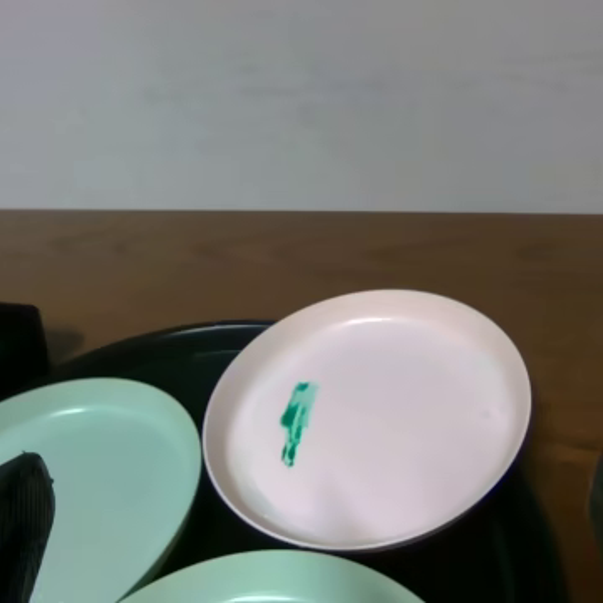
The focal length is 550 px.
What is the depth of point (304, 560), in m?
0.232
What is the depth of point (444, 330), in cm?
34.1
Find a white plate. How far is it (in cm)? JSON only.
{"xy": [409, 362], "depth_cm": 33.7}
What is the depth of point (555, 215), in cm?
55.3
